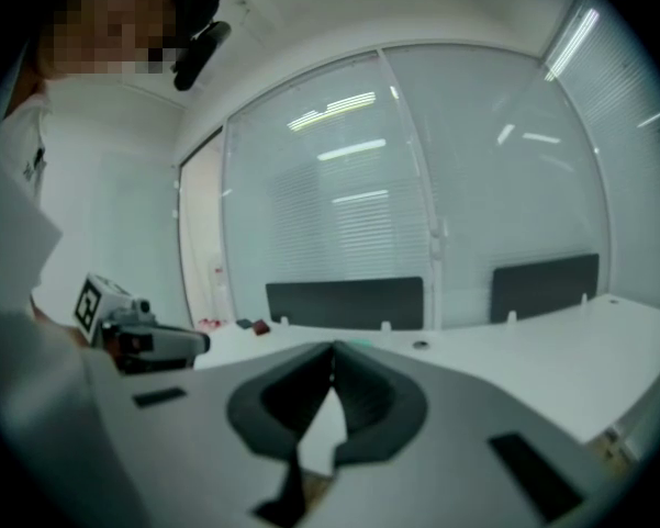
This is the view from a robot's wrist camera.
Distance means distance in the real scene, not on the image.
Q1. How far is pixel x=199, y=300 away from pixel x=200, y=203?
A1. Pixel x=200, y=203 lies at a distance from pixel x=199, y=300 of about 126.2 centimetres.

Q2. the depth at pixel x=228, y=245?
A2. The camera sees pixel x=228, y=245 at a depth of 106.1 centimetres.

Q3. need distance pixel x=271, y=287 to pixel x=228, y=245
A3. The estimated distance from pixel x=228, y=245 to pixel x=271, y=287 is 49.8 centimetres.

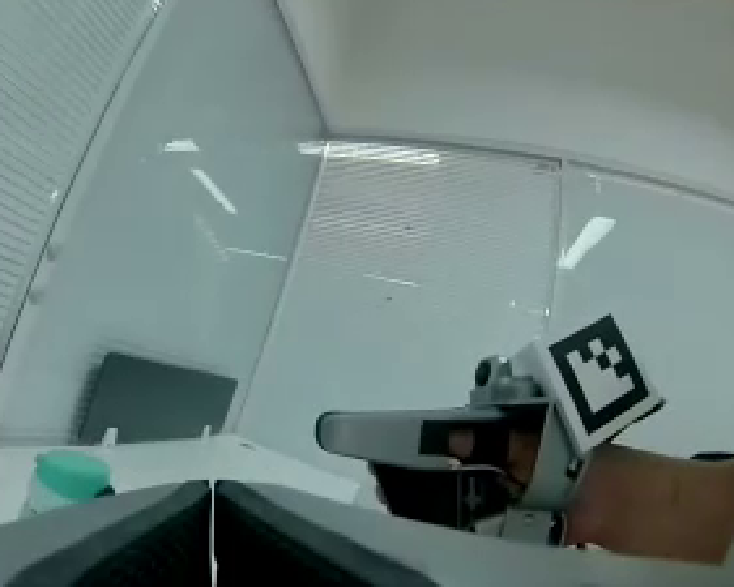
Q4. How far is pixel x=325, y=202 away from pixel x=455, y=139?
A4. Pixel x=455, y=139 lies at a distance from pixel x=325, y=202 of about 71.4 centimetres.

Q5. the depth at pixel x=476, y=523?
A5. The camera sees pixel x=476, y=523 at a depth of 23.3 centimetres.

Q6. need distance pixel x=296, y=319 to pixel x=450, y=230
A6. The estimated distance from pixel x=450, y=230 to pixel x=296, y=319 is 81.1 centimetres.

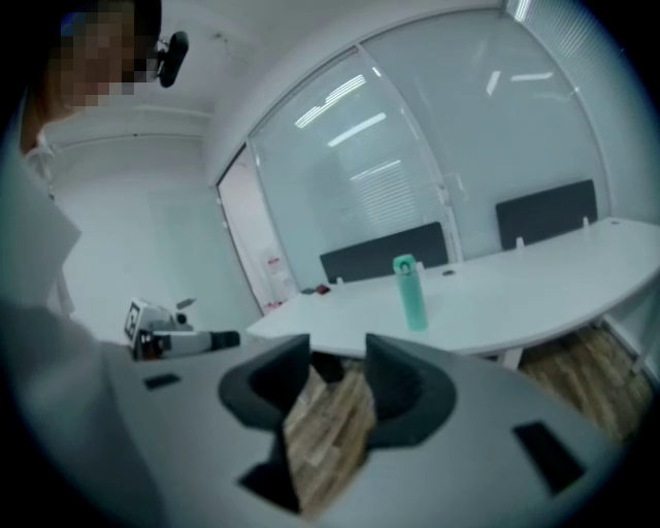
Q7. How far is pixel x=425, y=202 away from pixel x=467, y=220?
A7. Pixel x=467, y=220 lies at a distance from pixel x=425, y=202 of about 24.6 centimetres.

Q8. the depth at pixel x=425, y=202?
A8. The camera sees pixel x=425, y=202 at a depth of 73.4 centimetres.

Q9. need distance pixel x=345, y=135 to pixel x=241, y=147
A9. The estimated distance from pixel x=241, y=147 to pixel x=345, y=135 is 128.6 centimetres.

